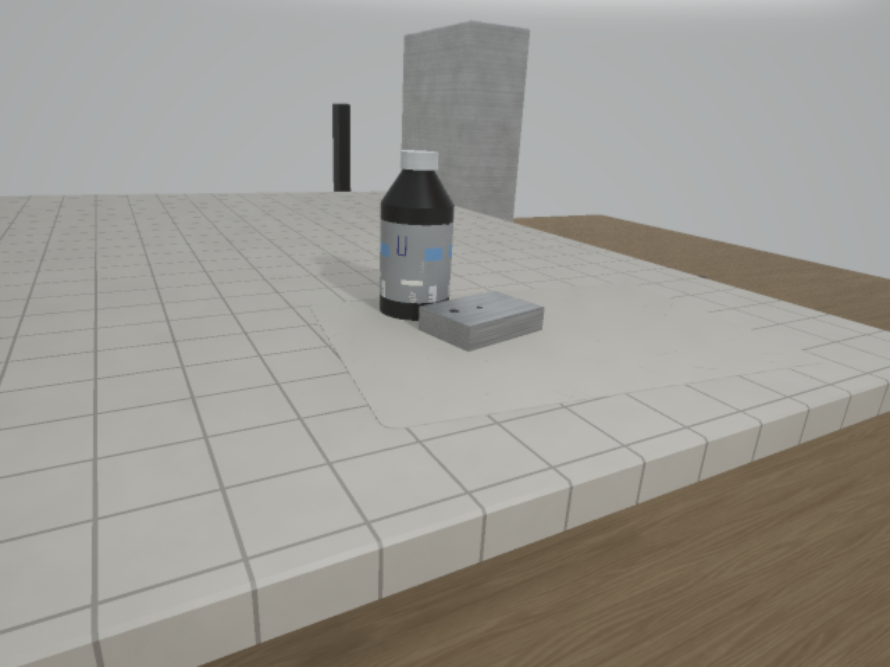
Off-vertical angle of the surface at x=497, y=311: 88°
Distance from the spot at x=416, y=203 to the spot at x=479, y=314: 3.9 inches
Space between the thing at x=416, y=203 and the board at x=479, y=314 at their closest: 0.5 inches
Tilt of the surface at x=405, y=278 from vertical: 0°
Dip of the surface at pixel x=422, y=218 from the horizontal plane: 90°
